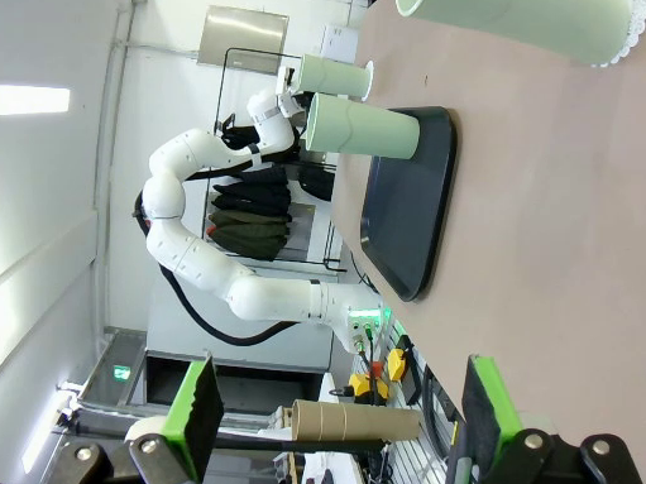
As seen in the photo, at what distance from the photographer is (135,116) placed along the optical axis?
4.056 m

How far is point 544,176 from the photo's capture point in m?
0.360

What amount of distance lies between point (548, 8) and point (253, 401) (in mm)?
5636

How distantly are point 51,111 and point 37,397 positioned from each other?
7.000 ft

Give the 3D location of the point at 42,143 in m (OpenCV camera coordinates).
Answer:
(-1.922, -0.673, 2.687)

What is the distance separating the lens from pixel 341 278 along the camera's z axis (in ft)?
15.163

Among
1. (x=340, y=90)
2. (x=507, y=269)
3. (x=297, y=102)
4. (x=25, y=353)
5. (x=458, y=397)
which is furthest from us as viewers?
(x=25, y=353)

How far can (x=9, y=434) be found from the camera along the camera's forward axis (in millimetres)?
2438

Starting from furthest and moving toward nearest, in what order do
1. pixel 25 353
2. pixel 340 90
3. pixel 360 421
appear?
pixel 25 353, pixel 340 90, pixel 360 421

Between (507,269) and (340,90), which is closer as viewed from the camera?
(507,269)

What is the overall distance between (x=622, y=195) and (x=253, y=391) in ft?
18.227

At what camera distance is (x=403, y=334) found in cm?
99.0

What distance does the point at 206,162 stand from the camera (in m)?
1.108

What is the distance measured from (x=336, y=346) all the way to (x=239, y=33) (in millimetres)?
3302

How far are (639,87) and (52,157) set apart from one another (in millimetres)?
3445

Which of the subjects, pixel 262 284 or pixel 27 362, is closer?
pixel 262 284

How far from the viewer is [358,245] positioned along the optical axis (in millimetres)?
952

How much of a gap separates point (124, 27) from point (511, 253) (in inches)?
171.79

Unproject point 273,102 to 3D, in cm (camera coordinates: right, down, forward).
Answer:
(-13.1, -36.7, 117.2)

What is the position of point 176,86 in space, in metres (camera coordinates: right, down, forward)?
(-1.401, -1.480, 4.061)

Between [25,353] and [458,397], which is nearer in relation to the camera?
[458,397]

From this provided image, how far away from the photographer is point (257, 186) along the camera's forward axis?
13.870 feet

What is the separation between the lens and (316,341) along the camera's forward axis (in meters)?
4.843
